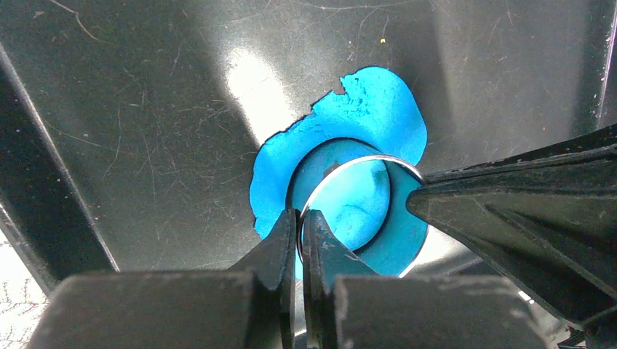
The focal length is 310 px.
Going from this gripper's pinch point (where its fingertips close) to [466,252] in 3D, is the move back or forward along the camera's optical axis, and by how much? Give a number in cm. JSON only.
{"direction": "forward", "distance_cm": 6.0}

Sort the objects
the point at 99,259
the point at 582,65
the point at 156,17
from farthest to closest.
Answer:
1. the point at 582,65
2. the point at 99,259
3. the point at 156,17

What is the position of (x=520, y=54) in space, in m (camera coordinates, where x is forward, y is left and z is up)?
(0.166, -0.114, 0.064)

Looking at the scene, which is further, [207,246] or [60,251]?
[207,246]

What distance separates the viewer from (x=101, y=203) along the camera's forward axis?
130 millimetres

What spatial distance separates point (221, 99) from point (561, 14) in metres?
0.182

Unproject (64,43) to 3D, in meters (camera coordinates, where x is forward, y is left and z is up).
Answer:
(0.109, 0.084, 0.046)

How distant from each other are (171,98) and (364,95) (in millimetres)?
84

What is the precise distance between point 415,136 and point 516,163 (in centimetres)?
5.0

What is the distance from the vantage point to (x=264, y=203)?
151 millimetres

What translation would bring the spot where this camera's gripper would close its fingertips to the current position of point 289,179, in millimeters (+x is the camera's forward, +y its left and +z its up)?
(1, 6, 16)

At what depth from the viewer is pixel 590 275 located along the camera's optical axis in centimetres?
10.3

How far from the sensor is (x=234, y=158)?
5.52 inches

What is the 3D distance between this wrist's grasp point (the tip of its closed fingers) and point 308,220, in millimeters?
27

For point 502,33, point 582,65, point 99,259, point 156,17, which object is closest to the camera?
point 156,17

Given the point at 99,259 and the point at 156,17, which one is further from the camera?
the point at 99,259

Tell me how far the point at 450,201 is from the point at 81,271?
0.507ft

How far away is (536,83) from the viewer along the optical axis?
0.575 ft

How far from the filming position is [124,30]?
0.113 m

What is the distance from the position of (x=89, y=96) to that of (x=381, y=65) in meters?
0.121

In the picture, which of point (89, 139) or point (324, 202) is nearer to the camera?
point (89, 139)

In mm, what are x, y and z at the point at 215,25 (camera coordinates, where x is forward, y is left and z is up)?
(121, 35, 58)

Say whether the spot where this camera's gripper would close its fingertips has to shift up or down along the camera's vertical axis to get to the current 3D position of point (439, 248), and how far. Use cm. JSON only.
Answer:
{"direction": "down", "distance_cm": 2.9}

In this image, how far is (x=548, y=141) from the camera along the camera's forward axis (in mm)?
193

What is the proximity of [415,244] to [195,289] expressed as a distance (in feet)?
0.455

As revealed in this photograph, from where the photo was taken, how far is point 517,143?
186 mm

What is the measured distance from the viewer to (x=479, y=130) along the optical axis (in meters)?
0.175
